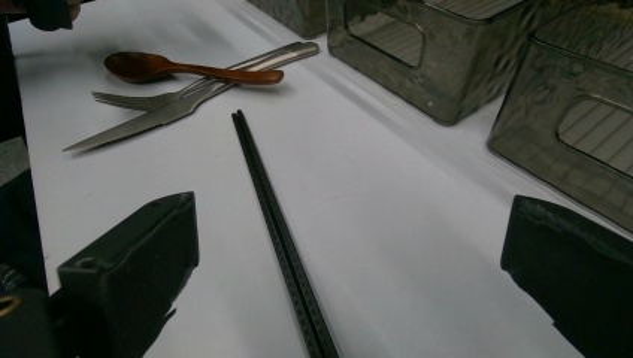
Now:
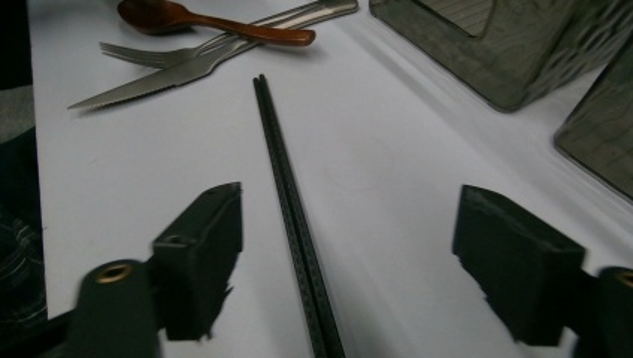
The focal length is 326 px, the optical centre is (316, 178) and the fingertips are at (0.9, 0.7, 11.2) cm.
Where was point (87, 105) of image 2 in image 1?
[80, 147]
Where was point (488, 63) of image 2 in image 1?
[428, 87]
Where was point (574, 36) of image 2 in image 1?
[487, 62]
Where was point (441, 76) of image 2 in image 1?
[392, 101]
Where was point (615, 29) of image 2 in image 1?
[519, 56]
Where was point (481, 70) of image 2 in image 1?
[424, 94]
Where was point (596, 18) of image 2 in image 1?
[500, 48]
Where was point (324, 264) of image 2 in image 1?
[309, 270]
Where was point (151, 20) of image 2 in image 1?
[136, 70]
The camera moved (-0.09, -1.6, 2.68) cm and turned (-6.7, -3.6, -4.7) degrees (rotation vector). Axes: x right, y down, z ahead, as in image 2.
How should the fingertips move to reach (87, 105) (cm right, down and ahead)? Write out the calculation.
Match in image 1: (80, 147)
Lens distortion: small
Corrected for the turn = (80, 147) rotated by (6.7, 3.6, 4.7) degrees = (110, 92)
Shift in x = 110 − 87 = 23 px
Pixels from centre = 110 − 316 = -206 px
Depth = (focal length × move right − pixels from centre × move ahead) ÷ shift = (326 × (-0.09) − (-206) × 2.68) ÷ 23 = (-29.34 − (-552.08)) ÷ 23 = 522.74 ÷ 23 = 22.7 cm
Right of the camera ≈ -16.1 cm
Down from the camera ≈ -5.2 cm
From the fingertips = (right, down, depth) − fingertips = (-16.1, -5.2, 22.7) − (0.9, 0.7, 11.2) = (-17.0, -5.9, 11.5) cm
Between the fingers? no
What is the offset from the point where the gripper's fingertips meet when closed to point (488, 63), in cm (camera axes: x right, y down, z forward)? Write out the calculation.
Match in image 1: (428, 87)
Lens distortion: small
Corrected for the turn = (428, 87) rotated by (6.7, 3.6, 4.7) degrees = (466, 53)
Shift in x = 466 − 488 = -22 px
Pixels from centre = 466 − 316 = 150 px
Depth = (focal length × move right − pixels from centre × move ahead) ÷ shift = (326 × (-0.09) − 150 × 2.68) ÷ (-22) = (-29.34 − 402) ÷ (-22) = -431.34 ÷ (-22) = 19.6 cm
Right of the camera ≈ 10.5 cm
Down from the camera ≈ -7.0 cm
From the fingertips = (right, down, depth) − fingertips = (10.5, -7.0, 19.6) − (0.9, 0.7, 11.2) = (9.6, -7.7, 8.4) cm
Between the fingers? no
